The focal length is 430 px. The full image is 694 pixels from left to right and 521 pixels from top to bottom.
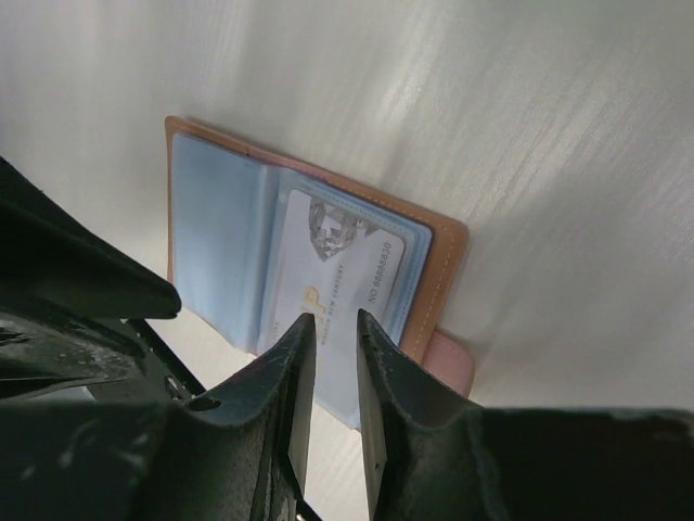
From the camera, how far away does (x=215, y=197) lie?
7.76 inches

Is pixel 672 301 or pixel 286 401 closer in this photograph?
pixel 286 401

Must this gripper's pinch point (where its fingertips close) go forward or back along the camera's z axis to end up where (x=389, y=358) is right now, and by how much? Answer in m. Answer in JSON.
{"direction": "back", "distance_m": 0.049}

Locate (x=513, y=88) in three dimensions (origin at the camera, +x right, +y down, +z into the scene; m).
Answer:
(0.048, -0.050, 0.121)

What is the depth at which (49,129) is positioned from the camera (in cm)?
30.3

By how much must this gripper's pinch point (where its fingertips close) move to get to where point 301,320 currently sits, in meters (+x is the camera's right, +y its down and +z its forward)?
(-0.010, -0.002, -0.016)

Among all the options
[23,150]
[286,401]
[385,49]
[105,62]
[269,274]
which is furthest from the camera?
[23,150]

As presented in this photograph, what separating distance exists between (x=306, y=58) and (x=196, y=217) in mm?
95

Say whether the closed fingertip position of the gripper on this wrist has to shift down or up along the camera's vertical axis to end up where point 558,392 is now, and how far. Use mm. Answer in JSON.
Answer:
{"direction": "down", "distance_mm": 21}

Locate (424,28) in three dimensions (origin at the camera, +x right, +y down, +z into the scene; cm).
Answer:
(2.4, -7.3, 13.2)

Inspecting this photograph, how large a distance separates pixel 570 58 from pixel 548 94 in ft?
0.033

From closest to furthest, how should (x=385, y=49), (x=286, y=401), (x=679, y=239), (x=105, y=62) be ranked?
(x=286, y=401) → (x=679, y=239) → (x=385, y=49) → (x=105, y=62)

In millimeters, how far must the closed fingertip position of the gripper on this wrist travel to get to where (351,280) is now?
21

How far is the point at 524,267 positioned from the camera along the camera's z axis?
132mm

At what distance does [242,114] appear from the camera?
18.7cm

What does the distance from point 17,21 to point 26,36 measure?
12 mm

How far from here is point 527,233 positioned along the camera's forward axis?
0.129 meters

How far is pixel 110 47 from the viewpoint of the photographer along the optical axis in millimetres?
233

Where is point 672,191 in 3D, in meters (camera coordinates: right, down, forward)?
(0.082, -0.018, 0.106)

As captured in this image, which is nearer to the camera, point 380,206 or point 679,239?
point 679,239

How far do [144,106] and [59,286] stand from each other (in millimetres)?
123

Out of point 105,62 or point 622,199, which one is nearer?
point 622,199

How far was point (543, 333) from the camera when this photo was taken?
5.23 inches

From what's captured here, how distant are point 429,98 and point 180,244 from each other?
0.151 meters

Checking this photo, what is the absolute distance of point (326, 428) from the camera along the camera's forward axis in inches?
8.07

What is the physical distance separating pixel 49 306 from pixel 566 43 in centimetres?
16.6

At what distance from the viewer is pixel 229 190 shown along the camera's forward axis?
190mm
